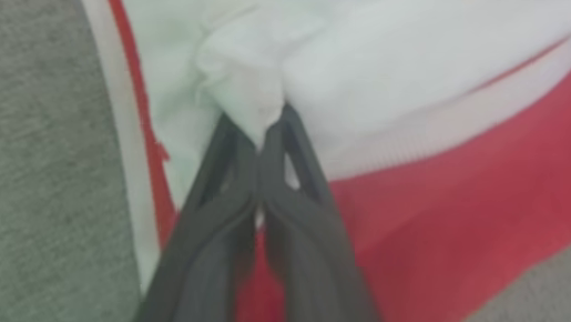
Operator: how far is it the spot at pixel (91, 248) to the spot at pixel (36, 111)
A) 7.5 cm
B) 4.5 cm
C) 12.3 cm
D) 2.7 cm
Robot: D
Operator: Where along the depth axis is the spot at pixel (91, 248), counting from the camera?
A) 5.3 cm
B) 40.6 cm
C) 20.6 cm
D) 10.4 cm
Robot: D
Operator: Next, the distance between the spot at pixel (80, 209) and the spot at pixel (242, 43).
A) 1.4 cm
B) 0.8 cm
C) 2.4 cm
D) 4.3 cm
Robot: D
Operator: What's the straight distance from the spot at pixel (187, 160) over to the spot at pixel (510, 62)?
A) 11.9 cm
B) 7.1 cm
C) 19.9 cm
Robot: B
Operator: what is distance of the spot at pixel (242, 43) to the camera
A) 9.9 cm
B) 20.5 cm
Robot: A
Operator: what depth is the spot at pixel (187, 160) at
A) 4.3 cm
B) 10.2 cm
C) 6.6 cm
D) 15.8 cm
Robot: B
